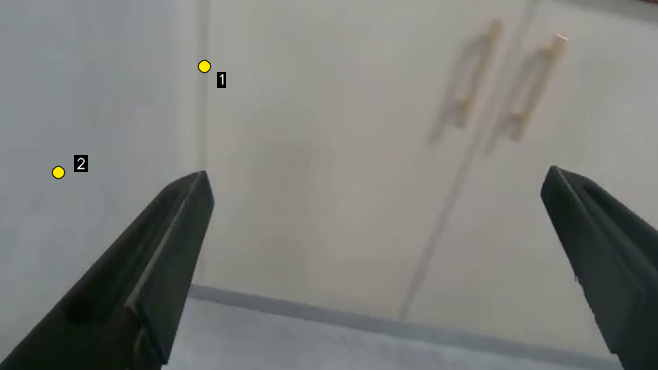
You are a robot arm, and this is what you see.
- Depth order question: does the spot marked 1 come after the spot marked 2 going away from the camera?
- Yes.
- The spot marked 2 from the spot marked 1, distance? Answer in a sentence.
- It's about 28.2 cm.
